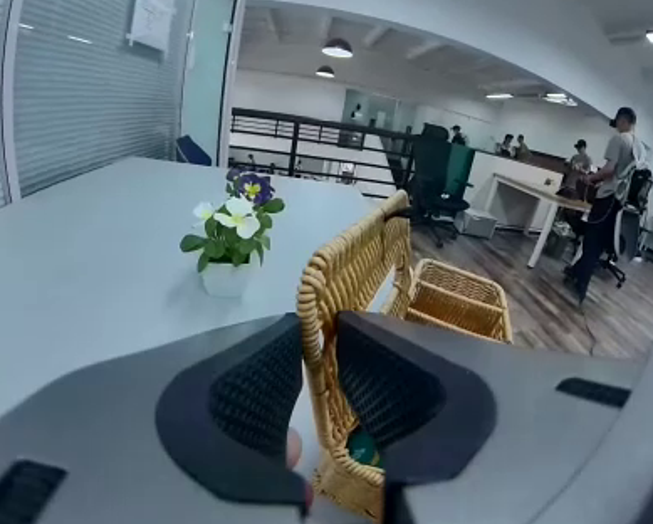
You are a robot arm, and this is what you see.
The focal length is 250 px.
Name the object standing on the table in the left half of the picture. It is a small potted plant with flowers.
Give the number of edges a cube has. Twelve edges
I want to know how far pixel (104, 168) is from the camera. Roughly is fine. Roughly 68cm from the viewpoint.
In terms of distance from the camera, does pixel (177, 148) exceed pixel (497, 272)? No.
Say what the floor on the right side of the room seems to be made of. The floor seems to be made of wood or wood-look planks.
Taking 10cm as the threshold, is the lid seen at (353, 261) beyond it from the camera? Yes.
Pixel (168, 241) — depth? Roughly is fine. Depth: 45cm.
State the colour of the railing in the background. The railing is black.
